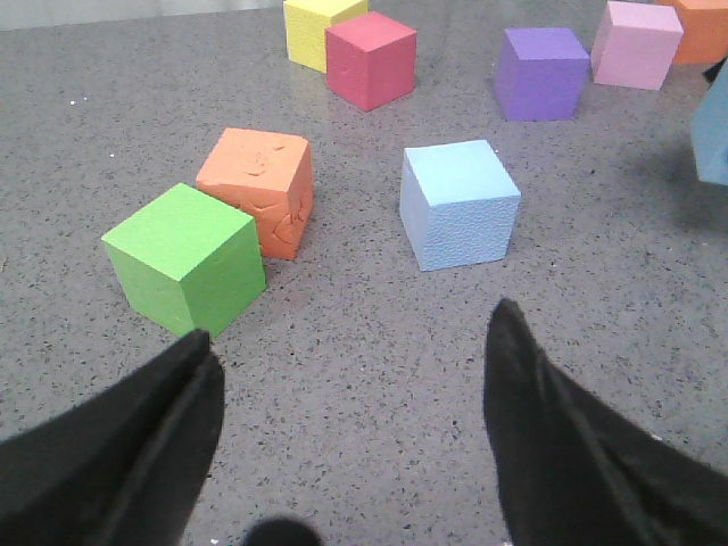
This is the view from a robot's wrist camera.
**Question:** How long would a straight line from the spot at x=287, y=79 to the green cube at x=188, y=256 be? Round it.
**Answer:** Somewhere around 32 cm.

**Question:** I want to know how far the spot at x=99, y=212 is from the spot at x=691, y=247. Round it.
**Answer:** Just about 43 cm.

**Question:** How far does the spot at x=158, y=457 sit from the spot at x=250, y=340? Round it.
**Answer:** Estimated: 26 cm.

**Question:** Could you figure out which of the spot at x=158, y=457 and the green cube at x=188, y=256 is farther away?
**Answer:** I'd go with the green cube at x=188, y=256.

